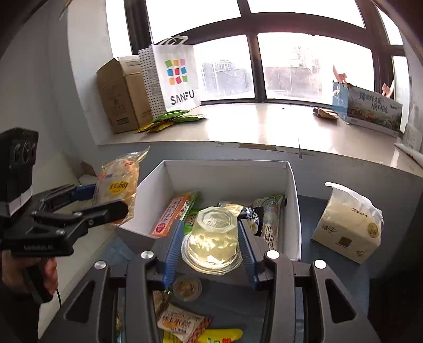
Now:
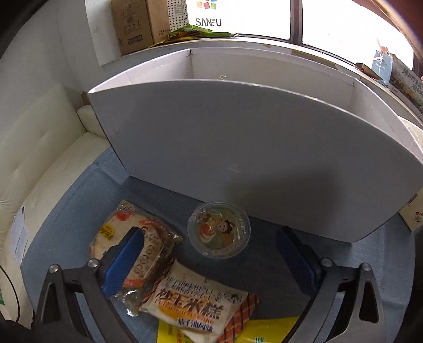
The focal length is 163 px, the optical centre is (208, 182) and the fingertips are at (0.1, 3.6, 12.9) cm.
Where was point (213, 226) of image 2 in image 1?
[183, 287]
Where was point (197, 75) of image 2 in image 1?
[174, 182]
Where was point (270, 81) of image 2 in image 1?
[223, 182]
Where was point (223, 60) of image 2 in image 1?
[189, 170]
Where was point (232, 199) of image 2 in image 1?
[194, 273]
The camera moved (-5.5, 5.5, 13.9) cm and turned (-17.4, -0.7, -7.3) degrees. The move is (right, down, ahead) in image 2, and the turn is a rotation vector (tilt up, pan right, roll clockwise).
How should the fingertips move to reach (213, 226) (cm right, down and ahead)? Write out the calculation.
Same point in image 1: (183, 287)
Lens distortion: too large to triangulate
Depth ~ 11.7 cm
Right of the camera ~ 0.3 cm
Down from the camera ~ 3.3 cm
Offset = (right, down, depth) - fingertips = (0.3, 3.3, 11.7) - (0.1, 3.6, 12.9) = (0.2, -0.3, -1.2) cm
If I closed now, would that point be between the fingertips? yes
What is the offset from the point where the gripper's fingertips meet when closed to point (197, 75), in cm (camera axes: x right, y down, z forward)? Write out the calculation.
Same point in image 1: (174, 182)
Lens distortion: too large to triangulate
Depth ~ 24.9 cm
Right of the camera ~ -2.1 cm
Down from the camera ~ -19.4 cm
Offset = (right, down, depth) - fingertips = (-2.1, -19.4, 24.9) - (0.1, 3.6, 12.9) = (-2.2, -23.0, 12.0) cm
If I closed now, would that point be between the fingertips? no
